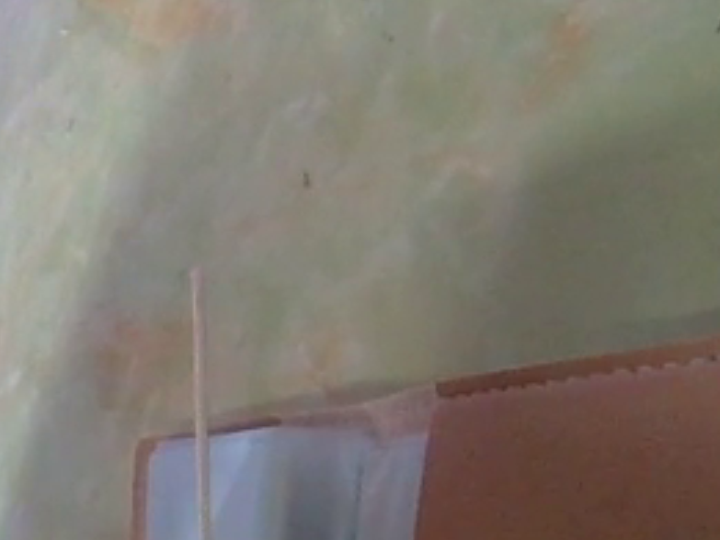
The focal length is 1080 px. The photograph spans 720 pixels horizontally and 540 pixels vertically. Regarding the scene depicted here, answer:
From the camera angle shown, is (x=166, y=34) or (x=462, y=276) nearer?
(x=462, y=276)

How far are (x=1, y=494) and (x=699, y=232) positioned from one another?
262 millimetres

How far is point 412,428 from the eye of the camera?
0.494 feet

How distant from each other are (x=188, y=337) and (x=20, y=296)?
15.5 centimetres

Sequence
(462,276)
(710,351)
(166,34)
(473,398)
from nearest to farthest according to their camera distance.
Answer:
(710,351), (473,398), (462,276), (166,34)

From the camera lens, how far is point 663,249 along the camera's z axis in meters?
0.130

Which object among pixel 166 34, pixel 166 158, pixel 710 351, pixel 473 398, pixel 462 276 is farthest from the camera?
pixel 166 34

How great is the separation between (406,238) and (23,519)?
182 millimetres

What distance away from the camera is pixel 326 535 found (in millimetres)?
157

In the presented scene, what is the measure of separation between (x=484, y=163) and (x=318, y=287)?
43 mm

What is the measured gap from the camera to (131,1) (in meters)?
0.343

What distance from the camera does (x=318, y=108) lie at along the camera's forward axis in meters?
0.213

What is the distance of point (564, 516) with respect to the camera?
0.120 metres

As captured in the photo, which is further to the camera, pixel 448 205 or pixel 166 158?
pixel 166 158

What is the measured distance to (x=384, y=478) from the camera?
0.152 metres

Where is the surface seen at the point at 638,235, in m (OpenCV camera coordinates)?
(0.032, -0.004, 0.134)

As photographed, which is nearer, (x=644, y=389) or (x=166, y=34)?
(x=644, y=389)

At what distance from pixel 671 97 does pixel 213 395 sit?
0.375 ft

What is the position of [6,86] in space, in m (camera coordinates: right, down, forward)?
(-0.158, -0.082, 0.474)

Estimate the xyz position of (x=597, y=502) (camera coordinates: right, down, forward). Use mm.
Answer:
(25, 25, 116)

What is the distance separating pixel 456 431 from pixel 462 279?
28mm

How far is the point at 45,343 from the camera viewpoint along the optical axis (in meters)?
0.327

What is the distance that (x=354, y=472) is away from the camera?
0.159 m
